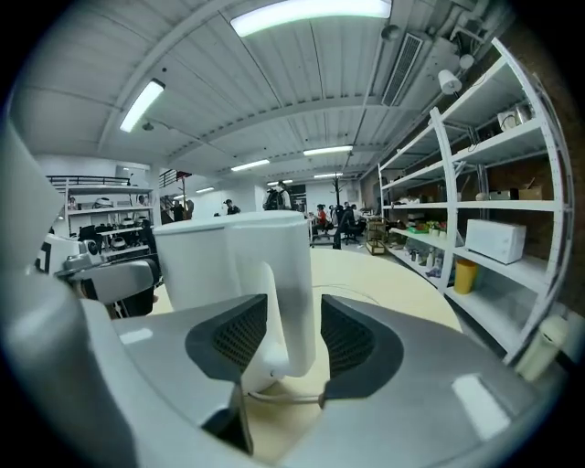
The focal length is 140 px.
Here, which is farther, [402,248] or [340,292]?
[402,248]

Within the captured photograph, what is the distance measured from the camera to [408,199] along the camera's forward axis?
192.6 cm

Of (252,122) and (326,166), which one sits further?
(326,166)

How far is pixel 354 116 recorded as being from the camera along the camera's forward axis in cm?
220.7

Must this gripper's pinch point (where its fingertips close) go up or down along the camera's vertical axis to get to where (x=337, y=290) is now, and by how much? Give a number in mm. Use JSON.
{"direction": "down", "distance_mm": 140}

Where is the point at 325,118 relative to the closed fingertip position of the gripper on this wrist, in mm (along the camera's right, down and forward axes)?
(675, -2368, 2224)

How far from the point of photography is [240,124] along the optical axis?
7.232 ft

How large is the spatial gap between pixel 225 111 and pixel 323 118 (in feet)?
6.201

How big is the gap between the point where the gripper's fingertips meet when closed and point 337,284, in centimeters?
40.7

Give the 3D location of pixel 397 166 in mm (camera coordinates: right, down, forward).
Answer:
(2181, -1356, 2347)

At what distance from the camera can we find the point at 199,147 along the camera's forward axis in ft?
8.473

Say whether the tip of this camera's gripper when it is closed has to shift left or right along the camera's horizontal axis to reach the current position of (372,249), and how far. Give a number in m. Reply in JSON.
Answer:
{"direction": "right", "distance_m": 1.725}

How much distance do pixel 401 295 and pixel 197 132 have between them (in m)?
3.793

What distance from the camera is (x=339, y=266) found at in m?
0.604

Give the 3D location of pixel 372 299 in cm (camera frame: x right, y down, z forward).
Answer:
(22.5, 19.4, 33.9)

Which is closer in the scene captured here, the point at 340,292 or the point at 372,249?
the point at 340,292

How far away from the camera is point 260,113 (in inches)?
81.50

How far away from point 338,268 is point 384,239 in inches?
114.89

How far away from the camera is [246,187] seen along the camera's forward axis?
187.26 inches

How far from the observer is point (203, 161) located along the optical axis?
3570 mm

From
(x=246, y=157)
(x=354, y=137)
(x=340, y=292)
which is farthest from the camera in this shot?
(x=246, y=157)

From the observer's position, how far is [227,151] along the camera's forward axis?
3320 millimetres

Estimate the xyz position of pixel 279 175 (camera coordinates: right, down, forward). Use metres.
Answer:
(-0.520, -2.062, 4.921)

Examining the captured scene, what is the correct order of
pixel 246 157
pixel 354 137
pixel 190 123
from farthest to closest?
pixel 246 157 > pixel 354 137 > pixel 190 123

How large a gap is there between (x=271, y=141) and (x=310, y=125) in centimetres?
108.9

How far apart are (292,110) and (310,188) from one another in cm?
287.8

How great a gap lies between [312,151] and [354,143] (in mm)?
1267
